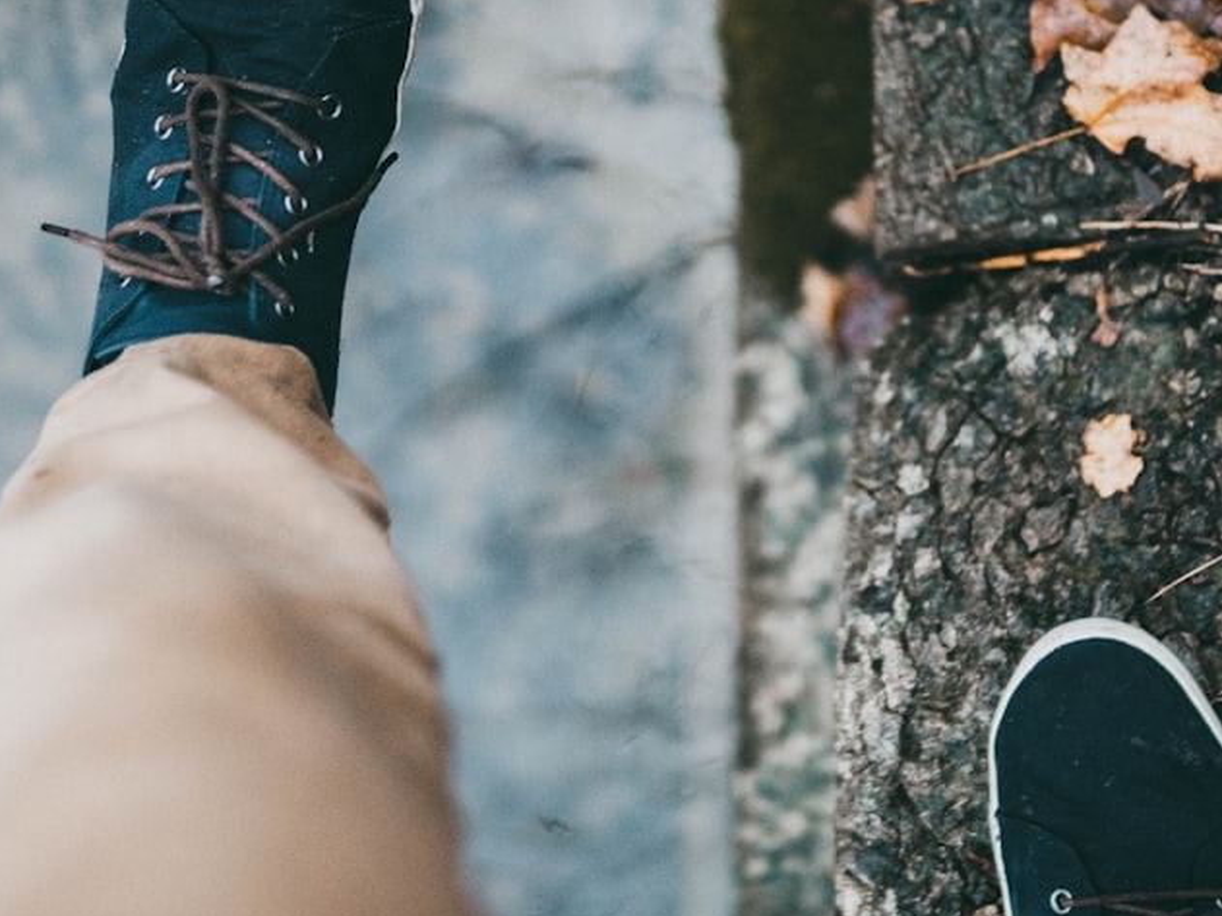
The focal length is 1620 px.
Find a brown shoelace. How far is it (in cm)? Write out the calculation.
Position in the image: (212, 200)
Opposite edges: (122, 277), (332, 95)
Apparent size = √((332 − 122)² + (277 − 95)²) = 278 px
Real size ≈ 9.5 cm
Distance from the camera = focal length × real size / apparent size = 1620 × 9.5 / 278 = 55.4 cm
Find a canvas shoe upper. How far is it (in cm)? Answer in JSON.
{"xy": [256, 76], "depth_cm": 58.5}
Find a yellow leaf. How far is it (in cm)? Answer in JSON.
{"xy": [1164, 99], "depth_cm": 56.4}
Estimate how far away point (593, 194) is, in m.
0.65
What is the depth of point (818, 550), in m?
0.65
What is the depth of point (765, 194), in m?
0.66
